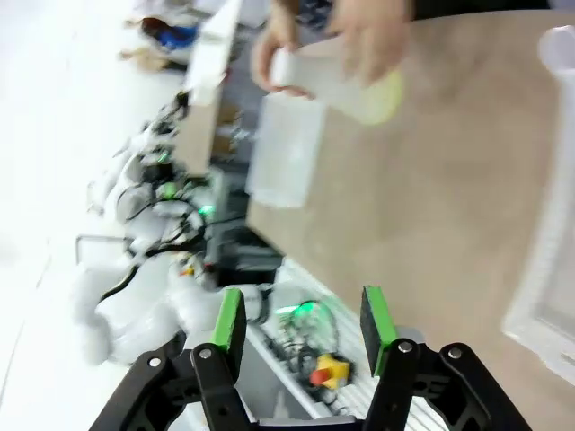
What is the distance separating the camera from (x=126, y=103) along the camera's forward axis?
13.774 ft

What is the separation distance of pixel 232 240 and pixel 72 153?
3.38m

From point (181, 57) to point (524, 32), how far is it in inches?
182.97

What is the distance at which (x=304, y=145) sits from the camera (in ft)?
2.48

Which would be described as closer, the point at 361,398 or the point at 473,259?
the point at 473,259

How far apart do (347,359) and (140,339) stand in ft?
1.89

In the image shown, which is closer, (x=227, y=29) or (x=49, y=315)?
(x=227, y=29)

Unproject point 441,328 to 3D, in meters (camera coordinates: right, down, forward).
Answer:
(0.234, 0.168, 0.448)

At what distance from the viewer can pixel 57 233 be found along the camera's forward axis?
4174mm

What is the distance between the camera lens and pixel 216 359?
0.357ft

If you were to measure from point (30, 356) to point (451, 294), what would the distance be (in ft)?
12.26

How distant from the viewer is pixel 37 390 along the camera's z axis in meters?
2.06

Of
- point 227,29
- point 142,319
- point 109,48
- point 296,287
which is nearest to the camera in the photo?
point 142,319

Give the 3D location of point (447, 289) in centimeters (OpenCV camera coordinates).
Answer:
(24.0, 10.6, 44.9)

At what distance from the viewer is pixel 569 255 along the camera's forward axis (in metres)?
0.29

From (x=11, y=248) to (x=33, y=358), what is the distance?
245.3 cm

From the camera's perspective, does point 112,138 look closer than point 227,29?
No

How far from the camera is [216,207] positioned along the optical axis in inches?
77.70

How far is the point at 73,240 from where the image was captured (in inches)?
170.32

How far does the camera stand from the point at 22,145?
11.560 ft

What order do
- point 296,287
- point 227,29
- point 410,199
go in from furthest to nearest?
point 227,29
point 296,287
point 410,199

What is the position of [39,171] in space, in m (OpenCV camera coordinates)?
(-3.702, -0.703, 3.779)

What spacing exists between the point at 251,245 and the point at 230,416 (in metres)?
2.40
